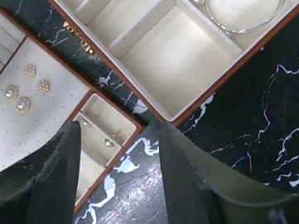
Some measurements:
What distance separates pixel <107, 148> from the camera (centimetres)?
Somewhere near 32.0 centimetres.
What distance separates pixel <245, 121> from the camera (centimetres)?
Somewhere near 30.9 centimetres.
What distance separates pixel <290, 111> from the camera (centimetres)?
Somewhere near 30.3 centimetres.
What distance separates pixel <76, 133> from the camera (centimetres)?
Somewhere near 13.1 centimetres.
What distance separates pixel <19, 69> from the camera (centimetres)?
Somewhere near 32.0 centimetres.
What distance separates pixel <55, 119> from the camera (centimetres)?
Somewhere near 31.4 centimetres.
